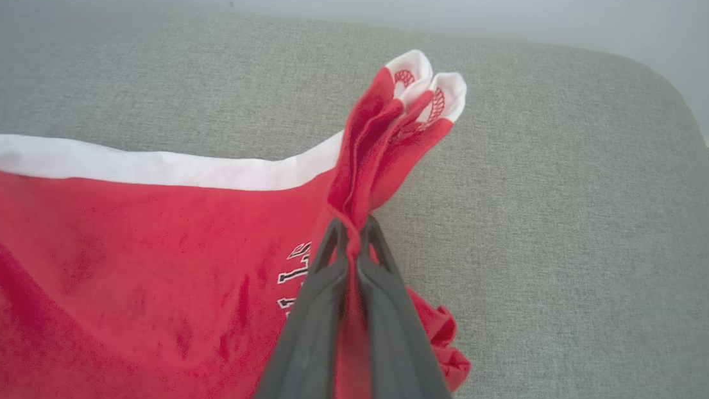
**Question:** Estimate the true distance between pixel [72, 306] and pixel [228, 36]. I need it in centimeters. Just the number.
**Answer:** 23

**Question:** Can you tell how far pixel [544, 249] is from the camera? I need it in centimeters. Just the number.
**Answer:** 20

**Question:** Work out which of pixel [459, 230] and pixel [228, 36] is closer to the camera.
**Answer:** pixel [459, 230]

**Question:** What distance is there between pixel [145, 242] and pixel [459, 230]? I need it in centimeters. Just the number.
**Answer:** 19

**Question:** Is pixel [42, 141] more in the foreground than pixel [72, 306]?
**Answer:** No.

